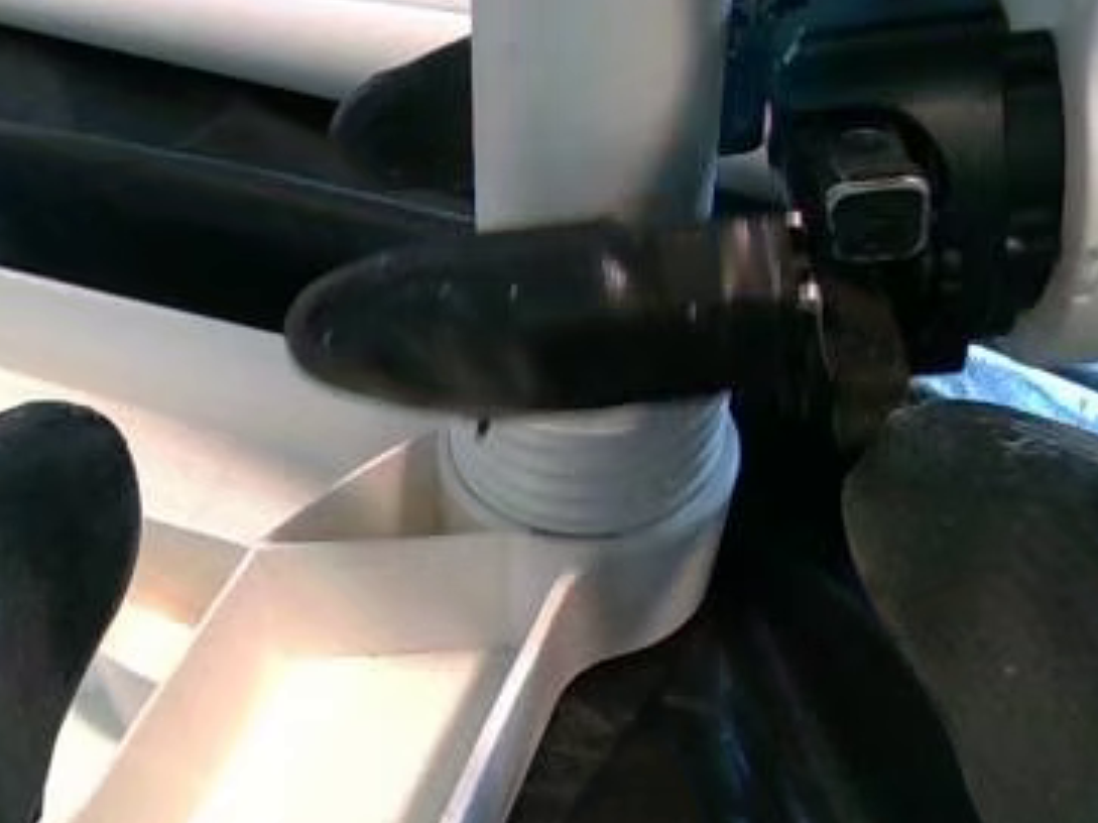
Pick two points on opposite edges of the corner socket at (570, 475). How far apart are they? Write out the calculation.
Actual size ≈ 5.1 cm
Opposite edges: (449, 487), (735, 461)
Apparent size = √((735 − 449)² + (487 − 461)²) = 287 px
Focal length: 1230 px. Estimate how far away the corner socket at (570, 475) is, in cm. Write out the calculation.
Distance = focal length × actual size / apparent size = 1230 × 5.1 / 287 = 21.9 cm
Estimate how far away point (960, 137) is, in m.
0.162
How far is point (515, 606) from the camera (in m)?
0.210
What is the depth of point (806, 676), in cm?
21.2
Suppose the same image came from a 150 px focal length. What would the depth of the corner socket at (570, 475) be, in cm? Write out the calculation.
Distance = focal length × actual size / apparent size = 150 × 5.1 / 287 = 2.7 cm
